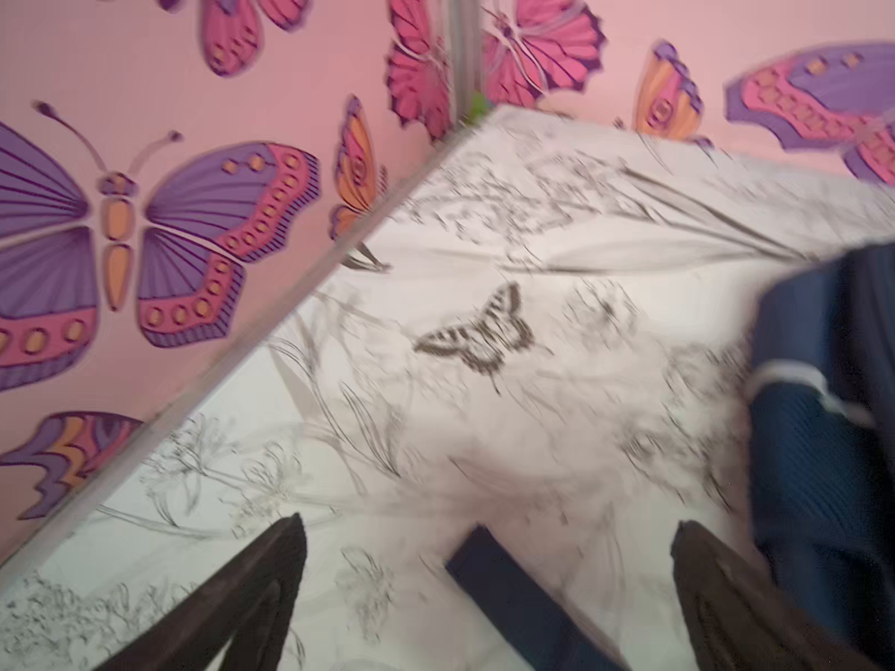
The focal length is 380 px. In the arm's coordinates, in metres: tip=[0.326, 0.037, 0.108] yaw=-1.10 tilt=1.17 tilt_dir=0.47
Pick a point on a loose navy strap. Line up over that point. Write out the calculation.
Loose navy strap: at (510, 586)
Spot straight below the gripper: (492, 597)
Gap right in the image ≈ 0.008 m
Gap up in the image ≈ 0.005 m
Image right, in the arm's axes = (cos(yaw), sin(yaw)) = (cos(-1.10), sin(-1.10)) = (0.454, -0.891)
Image up, in the arm's axes = (-sin(yaw), cos(yaw)) = (0.891, 0.454)
Move = gap right × image right + gap up × image up = 0.008 × (0.454, -0.891) + 0.005 × (0.891, 0.454) = (0.008, -0.005) m
New position = tip + move = (0.326, 0.037) + (0.008, -0.005) = (0.334, 0.032) m
Length of the move = √(0.008² + (-0.005)²) = 0.009 m
Lined up before moving (within 0.02 m)? 0.009 < 0.02, so yes
